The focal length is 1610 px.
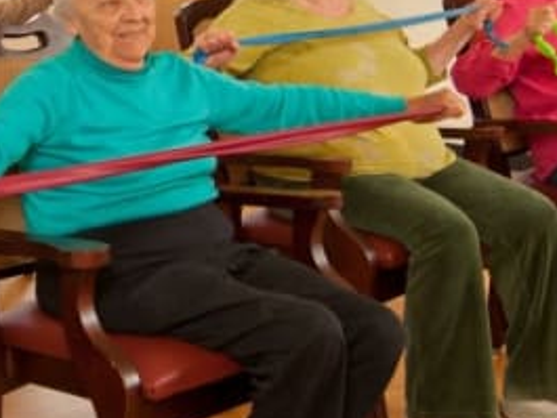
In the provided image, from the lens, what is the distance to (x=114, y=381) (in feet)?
7.70

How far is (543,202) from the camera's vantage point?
3318 mm

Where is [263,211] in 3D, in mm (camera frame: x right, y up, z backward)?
(-31, -4, -3388)

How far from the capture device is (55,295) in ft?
8.50

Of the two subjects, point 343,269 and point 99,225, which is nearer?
point 99,225

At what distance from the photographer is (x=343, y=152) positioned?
3272 millimetres

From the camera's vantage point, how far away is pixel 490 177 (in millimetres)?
3415

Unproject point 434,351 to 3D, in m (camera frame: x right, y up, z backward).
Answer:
(0.29, -0.27, -3.10)

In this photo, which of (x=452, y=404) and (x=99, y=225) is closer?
(x=99, y=225)

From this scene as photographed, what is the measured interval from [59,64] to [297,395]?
0.67 m

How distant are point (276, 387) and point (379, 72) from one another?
1.10m

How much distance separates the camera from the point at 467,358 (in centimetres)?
309

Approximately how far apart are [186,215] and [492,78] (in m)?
1.39

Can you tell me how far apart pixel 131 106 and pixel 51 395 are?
48.9 inches

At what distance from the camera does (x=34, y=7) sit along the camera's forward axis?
16.8 feet

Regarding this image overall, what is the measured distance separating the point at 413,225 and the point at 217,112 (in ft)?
1.65

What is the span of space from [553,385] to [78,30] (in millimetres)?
1302

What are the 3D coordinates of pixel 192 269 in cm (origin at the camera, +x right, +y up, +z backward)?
(-14, -10, -254)

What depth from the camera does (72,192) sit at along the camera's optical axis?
260 centimetres

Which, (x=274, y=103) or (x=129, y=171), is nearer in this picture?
(x=129, y=171)

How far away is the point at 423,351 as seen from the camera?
3104 millimetres
